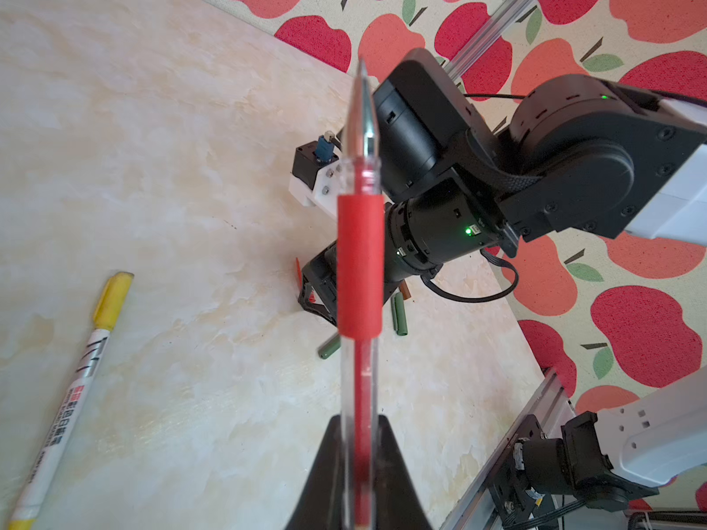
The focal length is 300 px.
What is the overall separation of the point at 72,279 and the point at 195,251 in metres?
0.09

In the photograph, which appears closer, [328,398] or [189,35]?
[328,398]

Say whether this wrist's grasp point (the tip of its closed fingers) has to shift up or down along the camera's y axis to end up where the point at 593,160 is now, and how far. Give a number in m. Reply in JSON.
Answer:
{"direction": "up", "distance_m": 0.093}

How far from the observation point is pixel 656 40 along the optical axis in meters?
0.53

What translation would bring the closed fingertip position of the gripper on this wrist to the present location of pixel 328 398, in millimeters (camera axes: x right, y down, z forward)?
(-26, 76, 206)

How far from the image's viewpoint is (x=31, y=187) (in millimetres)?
222

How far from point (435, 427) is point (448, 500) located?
6.9 centimetres

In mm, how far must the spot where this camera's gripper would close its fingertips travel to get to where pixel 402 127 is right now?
142

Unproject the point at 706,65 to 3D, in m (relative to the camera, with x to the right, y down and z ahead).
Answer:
(0.601, -0.316, 0.488)

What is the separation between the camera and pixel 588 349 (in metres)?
0.63

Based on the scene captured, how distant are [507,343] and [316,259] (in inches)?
19.86

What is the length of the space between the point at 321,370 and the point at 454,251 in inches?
7.20

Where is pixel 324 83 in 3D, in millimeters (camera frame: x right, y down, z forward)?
(-55, -324, 560)

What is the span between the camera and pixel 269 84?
45.2 centimetres

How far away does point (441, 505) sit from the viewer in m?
0.33

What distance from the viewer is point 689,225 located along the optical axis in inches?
6.04

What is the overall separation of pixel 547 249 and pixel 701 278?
9.40 inches

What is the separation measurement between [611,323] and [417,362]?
48.5cm

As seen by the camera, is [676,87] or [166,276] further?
[676,87]

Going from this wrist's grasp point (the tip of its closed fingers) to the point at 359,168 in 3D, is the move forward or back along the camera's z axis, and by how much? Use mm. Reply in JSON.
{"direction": "back", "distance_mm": 34}

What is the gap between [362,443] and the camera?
2.82 inches

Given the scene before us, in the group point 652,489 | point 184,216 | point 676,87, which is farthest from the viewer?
point 676,87

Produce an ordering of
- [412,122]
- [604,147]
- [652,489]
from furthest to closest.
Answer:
[652,489]
[412,122]
[604,147]

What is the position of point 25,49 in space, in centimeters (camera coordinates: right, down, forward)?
(-28.3, -17.4, 25.7)

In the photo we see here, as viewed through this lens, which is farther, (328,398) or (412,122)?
(328,398)

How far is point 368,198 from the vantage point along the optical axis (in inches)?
2.41

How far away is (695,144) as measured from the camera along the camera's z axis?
0.13m
